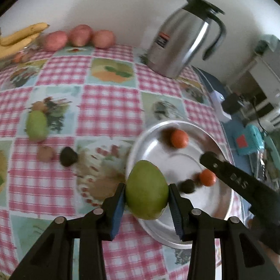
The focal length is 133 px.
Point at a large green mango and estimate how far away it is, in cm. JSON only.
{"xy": [146, 192], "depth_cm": 9.8}
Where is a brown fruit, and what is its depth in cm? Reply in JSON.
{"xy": [45, 153], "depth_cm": 14.8}
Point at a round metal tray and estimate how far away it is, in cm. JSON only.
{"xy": [188, 150], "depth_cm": 26.4}
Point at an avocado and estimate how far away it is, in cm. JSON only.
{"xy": [68, 156], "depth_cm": 16.0}
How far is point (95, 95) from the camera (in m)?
0.232
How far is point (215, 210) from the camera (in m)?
0.229
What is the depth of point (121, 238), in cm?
16.1
